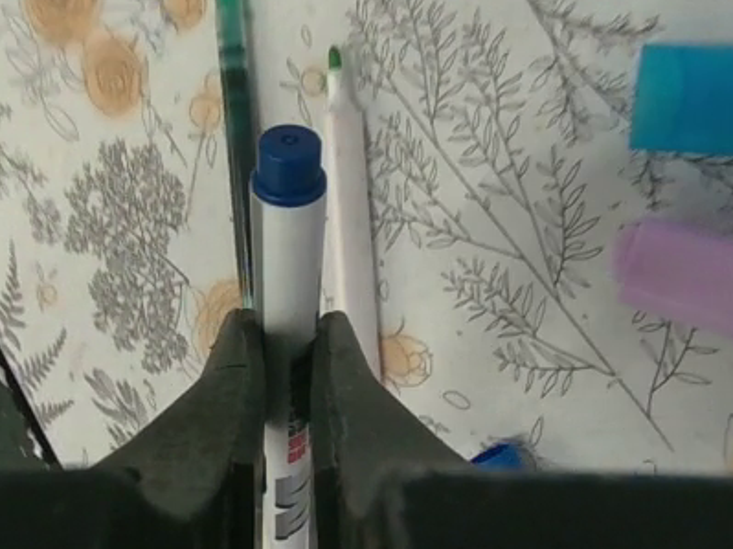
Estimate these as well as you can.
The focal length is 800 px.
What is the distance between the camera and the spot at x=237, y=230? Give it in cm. 26.4
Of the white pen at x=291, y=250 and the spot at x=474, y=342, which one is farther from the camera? spot at x=474, y=342
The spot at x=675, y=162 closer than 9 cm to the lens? no
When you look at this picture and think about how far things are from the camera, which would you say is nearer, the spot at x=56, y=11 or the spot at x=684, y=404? spot at x=684, y=404
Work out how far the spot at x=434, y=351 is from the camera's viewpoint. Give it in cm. 24.6
